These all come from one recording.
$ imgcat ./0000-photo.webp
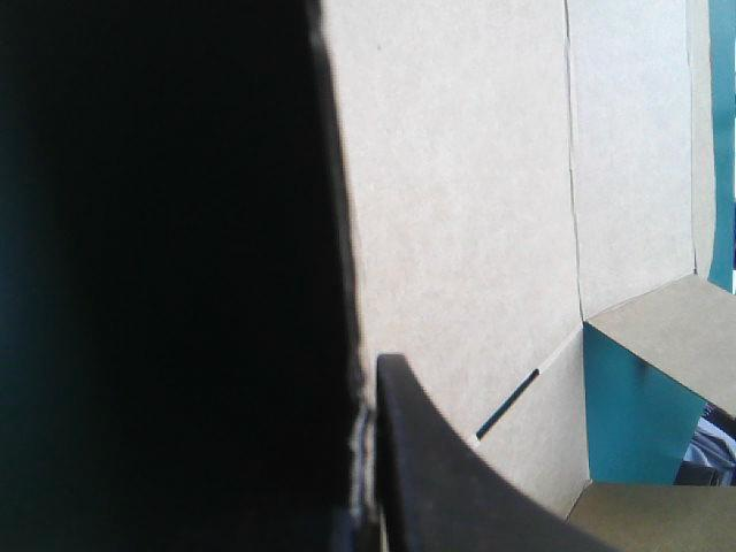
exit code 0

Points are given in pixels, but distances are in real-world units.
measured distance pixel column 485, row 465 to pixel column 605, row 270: 11.5 inches
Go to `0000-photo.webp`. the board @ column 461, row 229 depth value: 8.5 inches
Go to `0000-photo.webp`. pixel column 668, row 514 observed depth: 12.0 inches
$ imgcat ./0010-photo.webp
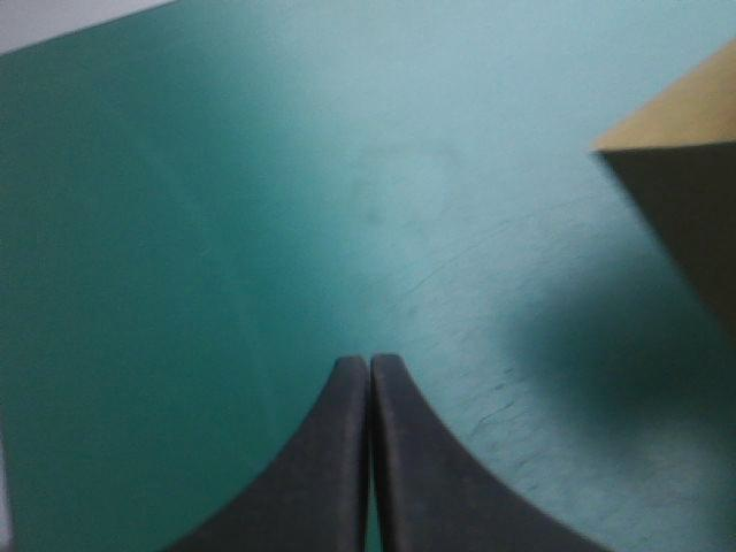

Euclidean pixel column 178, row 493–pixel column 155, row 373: 3.4 inches
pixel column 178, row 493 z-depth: 15.4 inches
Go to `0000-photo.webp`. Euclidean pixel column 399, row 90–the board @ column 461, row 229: 2.4 inches
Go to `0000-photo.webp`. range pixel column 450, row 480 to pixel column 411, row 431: 0.5 inches
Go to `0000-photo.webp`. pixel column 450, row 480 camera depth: 2.8 inches
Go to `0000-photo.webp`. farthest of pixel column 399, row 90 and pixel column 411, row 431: pixel column 399, row 90
